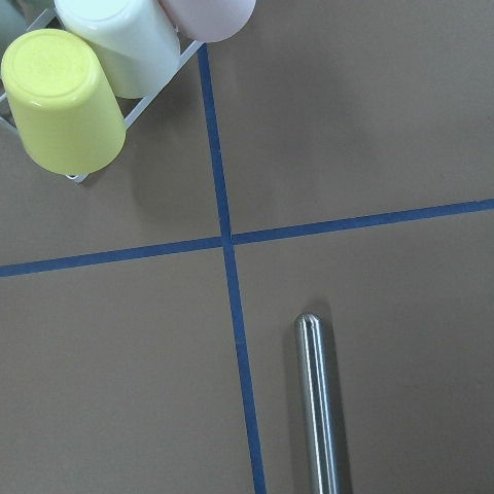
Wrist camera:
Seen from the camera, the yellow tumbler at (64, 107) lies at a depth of 29 centimetres.
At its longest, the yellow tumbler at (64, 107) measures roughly 10 centimetres.
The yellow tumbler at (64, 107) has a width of 6 centimetres.
